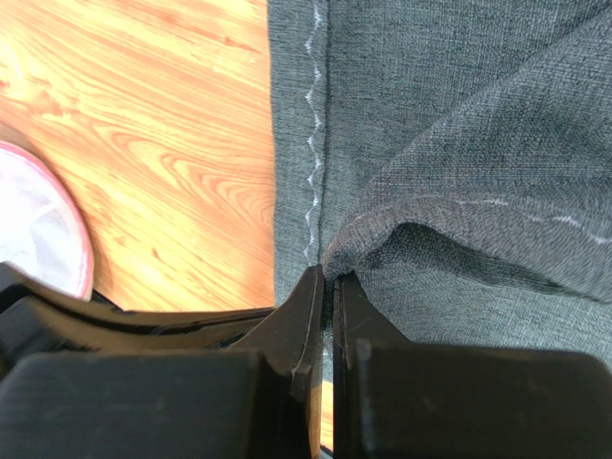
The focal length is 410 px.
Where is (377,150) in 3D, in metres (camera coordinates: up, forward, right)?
(0.035, 0.183, 0.033)

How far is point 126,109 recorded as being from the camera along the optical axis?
0.840ft

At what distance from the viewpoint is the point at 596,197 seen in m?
0.139

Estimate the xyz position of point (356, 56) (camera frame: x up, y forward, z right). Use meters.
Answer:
(0.073, 0.171, 0.022)

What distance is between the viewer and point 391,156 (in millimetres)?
181

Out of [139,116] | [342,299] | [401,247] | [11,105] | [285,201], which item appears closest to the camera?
[342,299]

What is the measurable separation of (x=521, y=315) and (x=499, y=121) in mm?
90

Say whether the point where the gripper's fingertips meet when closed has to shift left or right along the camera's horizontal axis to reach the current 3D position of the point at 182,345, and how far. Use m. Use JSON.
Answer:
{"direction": "left", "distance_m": 0.048}

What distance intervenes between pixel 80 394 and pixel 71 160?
0.324 meters

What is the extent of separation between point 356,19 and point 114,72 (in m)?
0.158

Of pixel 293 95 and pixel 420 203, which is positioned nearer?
pixel 420 203

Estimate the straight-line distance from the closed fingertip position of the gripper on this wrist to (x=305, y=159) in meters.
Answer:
0.072

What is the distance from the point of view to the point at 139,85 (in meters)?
0.242

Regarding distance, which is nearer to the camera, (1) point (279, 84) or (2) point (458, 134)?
(2) point (458, 134)

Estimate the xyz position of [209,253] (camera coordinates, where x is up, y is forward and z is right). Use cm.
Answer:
(-1.6, 27.6, -6.3)

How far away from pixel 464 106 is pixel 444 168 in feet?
0.077

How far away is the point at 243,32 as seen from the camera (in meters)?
0.193

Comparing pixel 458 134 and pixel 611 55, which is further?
pixel 458 134

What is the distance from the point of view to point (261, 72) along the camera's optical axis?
0.649 ft

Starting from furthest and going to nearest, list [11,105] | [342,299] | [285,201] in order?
[11,105] > [285,201] > [342,299]

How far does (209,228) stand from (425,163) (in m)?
0.156

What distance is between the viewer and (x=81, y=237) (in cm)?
33.0

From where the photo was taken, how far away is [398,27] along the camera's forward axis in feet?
0.516

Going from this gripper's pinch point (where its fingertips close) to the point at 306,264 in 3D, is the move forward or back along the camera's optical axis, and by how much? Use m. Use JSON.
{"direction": "forward", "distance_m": 0.077}

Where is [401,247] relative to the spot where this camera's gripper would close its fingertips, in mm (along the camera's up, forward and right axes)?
(9, 18, 32)

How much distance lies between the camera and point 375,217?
14.2cm

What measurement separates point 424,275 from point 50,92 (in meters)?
0.276
